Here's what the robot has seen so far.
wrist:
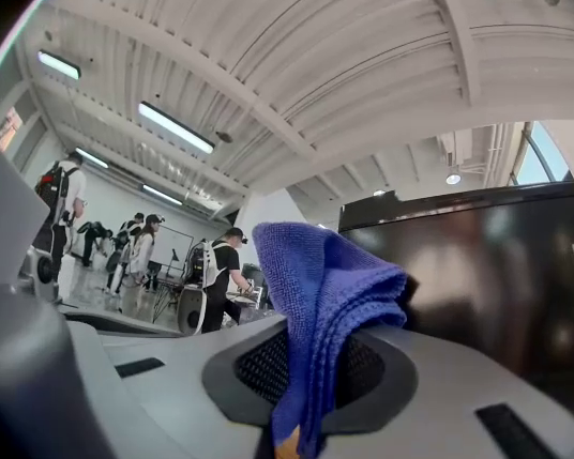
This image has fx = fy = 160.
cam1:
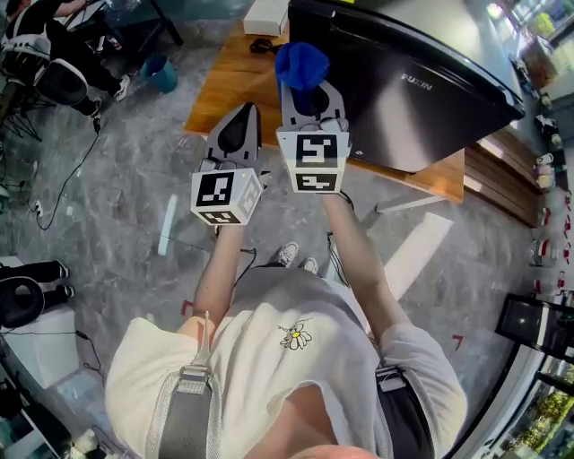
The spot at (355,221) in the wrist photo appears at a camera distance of 0.14 meters.
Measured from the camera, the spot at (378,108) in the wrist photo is 1.29 meters away.
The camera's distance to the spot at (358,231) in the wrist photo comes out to 0.13 meters.
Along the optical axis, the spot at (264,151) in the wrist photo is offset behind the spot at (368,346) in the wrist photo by 2.32 meters.
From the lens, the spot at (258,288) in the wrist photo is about 2.08 meters away.
